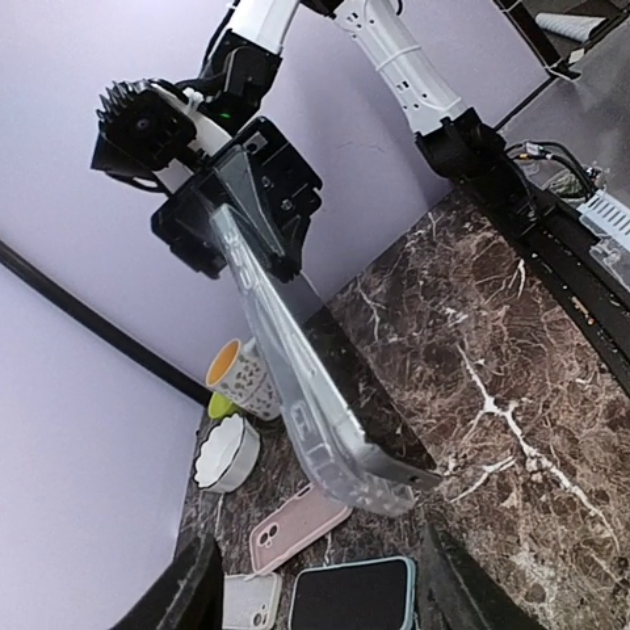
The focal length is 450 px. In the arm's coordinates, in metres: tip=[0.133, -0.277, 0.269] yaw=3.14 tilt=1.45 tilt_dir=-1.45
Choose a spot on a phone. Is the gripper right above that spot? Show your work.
Phone: pixel (355, 596)
Spot straight below the gripper: below the image
Error right in the image ≈ -0.205 m
Error up in the image ≈ 0.110 m
Image right, in the arm's axes = (cos(yaw), sin(yaw)) = (cos(3.14), sin(3.14)) = (-1.000, 0.002)
Image up, in the arm's axes = (-sin(yaw), cos(yaw)) = (-0.002, -1.000)
Move = error right * image right + error up * image up = -0.205 * (-1.000, 0.002) + 0.110 * (-0.002, -1.000) = (0.205, -0.110) m
Target = tip + move = (0.133, -0.277) + (0.205, -0.110) = (0.338, -0.387) m
Length of the move = sqrt(0.205^2 + (-0.110)^2) = 0.233 m
Lined up (within 0.02 m)? 0.233 >= 0.02, so no
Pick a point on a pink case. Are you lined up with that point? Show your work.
Pink case: pixel (309, 515)
Spot straight below the gripper: below the image
Error right in the image ≈ -0.269 m
Error up in the image ≈ 0.233 m
Image right, in the arm's axes = (cos(yaw), sin(yaw)) = (cos(3.14), sin(3.14)) = (-1.000, 0.002)
Image up, in the arm's axes = (-sin(yaw), cos(yaw)) = (-0.002, -1.000)
Move = error right * image right + error up * image up = -0.269 * (-1.000, 0.002) + 0.233 * (-0.002, -1.000) = (0.269, -0.234) m
Target = tip + move = (0.133, -0.277) + (0.269, -0.234) = (0.402, -0.511) m
Length of the move = sqrt(0.269^2 + (-0.234)^2) = 0.357 m
Lined up (within 0.02 m)? 0.357 >= 0.02, so no
